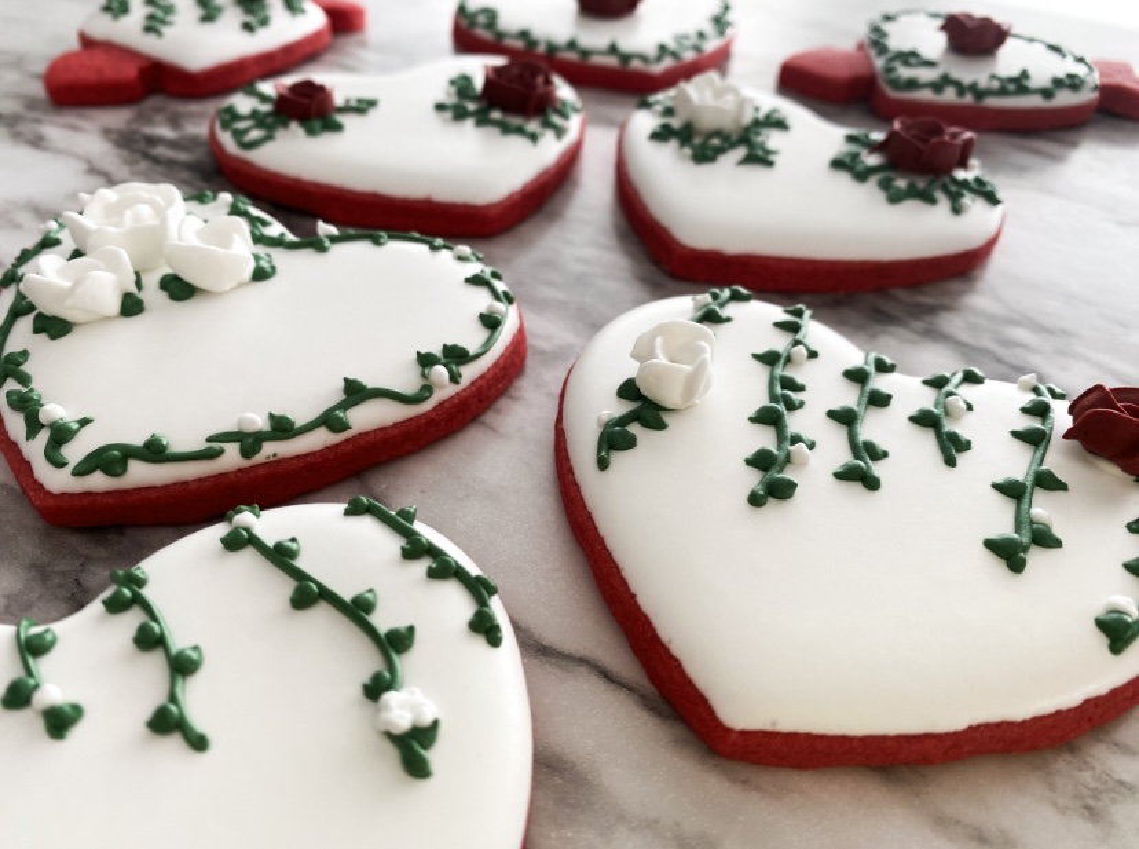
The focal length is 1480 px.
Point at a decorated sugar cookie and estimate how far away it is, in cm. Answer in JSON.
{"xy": [799, 193], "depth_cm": 29.0}
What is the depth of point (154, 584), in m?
0.21
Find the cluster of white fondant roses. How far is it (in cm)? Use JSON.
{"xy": [136, 246], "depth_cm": 25.1}
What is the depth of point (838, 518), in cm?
22.2
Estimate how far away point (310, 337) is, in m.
0.25
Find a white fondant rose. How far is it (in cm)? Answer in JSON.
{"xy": [128, 220], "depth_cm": 25.2}
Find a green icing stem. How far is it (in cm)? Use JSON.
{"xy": [171, 652], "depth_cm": 20.5}
